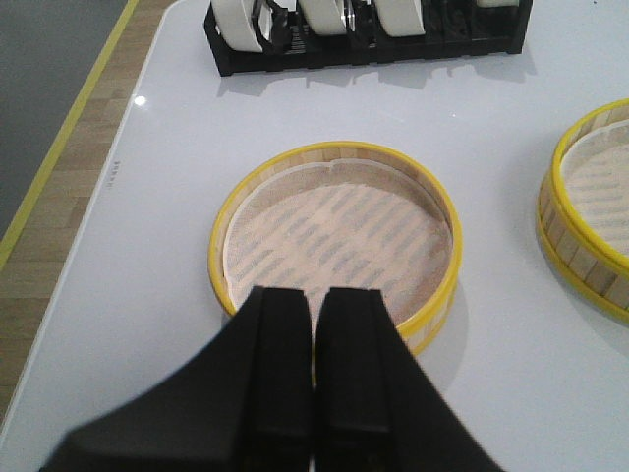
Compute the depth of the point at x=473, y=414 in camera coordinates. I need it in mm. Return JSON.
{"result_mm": 376}

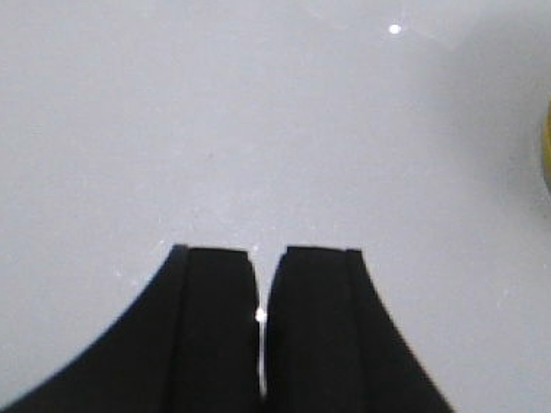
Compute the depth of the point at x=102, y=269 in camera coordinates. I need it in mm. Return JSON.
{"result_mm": 383}

